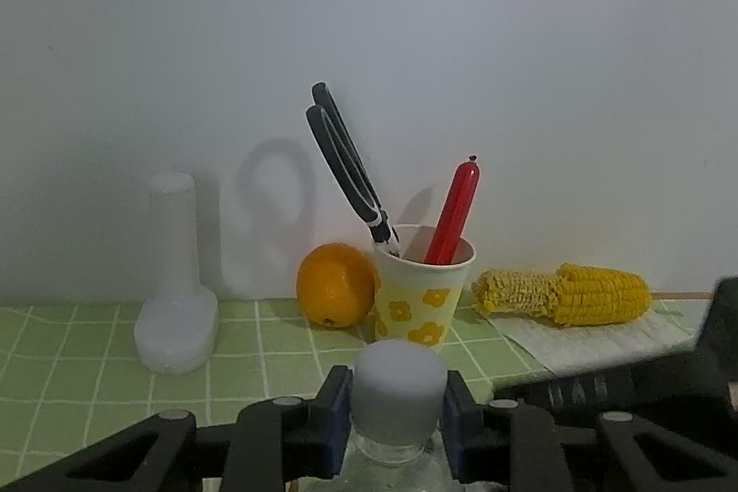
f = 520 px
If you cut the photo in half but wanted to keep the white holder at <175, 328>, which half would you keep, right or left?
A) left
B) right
A) left
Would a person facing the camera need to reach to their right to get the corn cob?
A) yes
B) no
B) no
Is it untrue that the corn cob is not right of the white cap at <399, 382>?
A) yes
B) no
A) yes
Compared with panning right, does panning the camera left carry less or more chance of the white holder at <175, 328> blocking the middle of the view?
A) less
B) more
B) more
